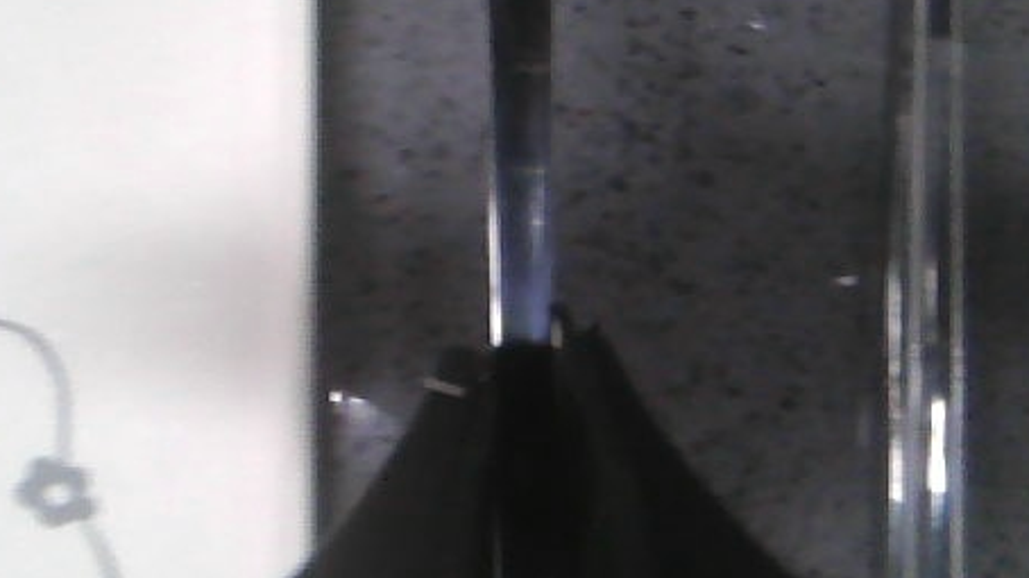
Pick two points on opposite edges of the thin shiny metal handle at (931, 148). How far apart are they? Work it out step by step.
Real span ≈ 1.0 cm
Opposite edges: (896, 148), (962, 148)
Span in pixels = 962 - 896 = 66 px
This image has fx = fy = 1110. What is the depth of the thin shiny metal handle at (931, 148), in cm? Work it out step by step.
Depth = focal length * real span / span in pixels = 1110 * 1.0 / 66 = 16.8 cm
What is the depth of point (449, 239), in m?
0.178
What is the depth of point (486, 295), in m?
0.179
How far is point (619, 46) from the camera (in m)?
0.178
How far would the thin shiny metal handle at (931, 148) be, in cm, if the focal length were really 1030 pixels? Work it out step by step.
Depth = focal length * real span / span in pixels = 1030 * 1.0 / 66 = 15.6 cm
